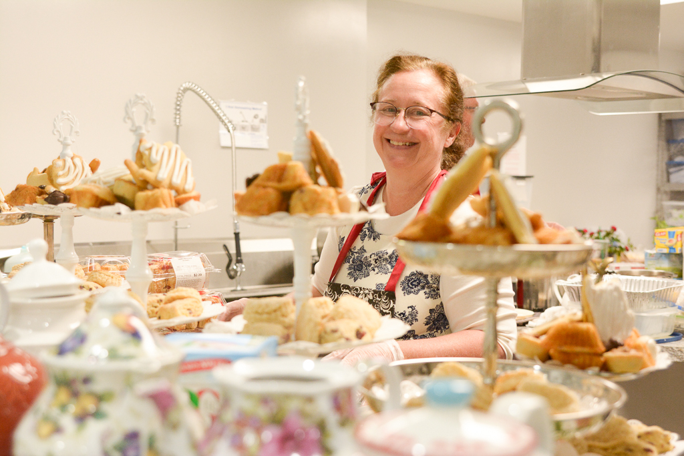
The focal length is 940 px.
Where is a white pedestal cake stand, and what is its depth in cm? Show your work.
Pixel: (139, 237)
Endpoints: (136, 211), (143, 303)
Size in the image = sqrt((143 - 136)^2 + (303 - 211)^2) = 92 px
Real size: about 13.0 cm
Distance from the camera = focal length * real size / size in the image = 940 * 13.0 / 92 = 132.8 cm
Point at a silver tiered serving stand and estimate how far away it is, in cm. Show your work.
Pixel: (495, 256)
Endpoints: (491, 382), (497, 102)
Size in the image = sqrt((497 - 491)^2 + (382 - 102)^2) = 280 px
Real size: about 29.5 cm
Distance from the camera = focal length * real size / size in the image = 940 * 29.5 / 280 = 99.0 cm
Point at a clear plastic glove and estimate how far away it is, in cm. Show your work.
Pixel: (368, 353)
Endpoints: (322, 358), (401, 350)
Size in the image = sqrt((401 - 322)^2 + (358 - 350)^2) = 79 px
Real size: about 11.5 cm
Distance from the camera = focal length * real size / size in the image = 940 * 11.5 / 79 = 136.8 cm
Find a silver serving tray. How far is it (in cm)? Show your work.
Pixel: (574, 380)
Endpoints: (363, 384), (624, 402)
Size in the image = sqrt((624 - 363)^2 + (402 - 384)^2) = 262 px
Real size: about 30.0 cm
Distance from the camera = focal length * real size / size in the image = 940 * 30.0 / 262 = 107.6 cm
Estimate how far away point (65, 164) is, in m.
1.541
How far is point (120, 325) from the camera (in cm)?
92.0
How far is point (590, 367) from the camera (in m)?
1.142
